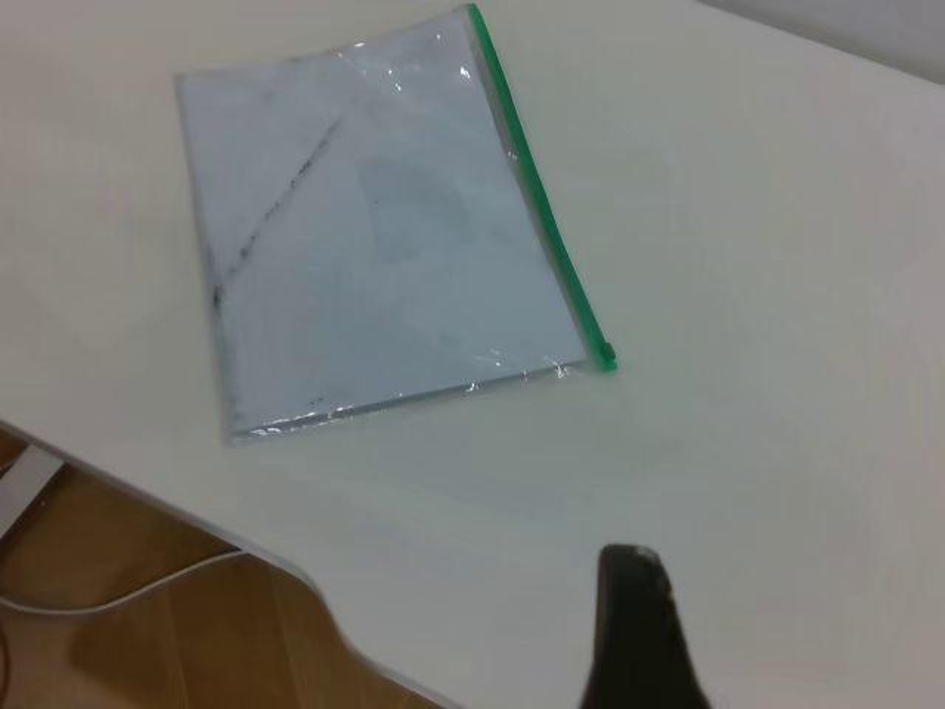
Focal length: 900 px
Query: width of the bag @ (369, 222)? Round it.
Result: Somewhere near 24 cm.
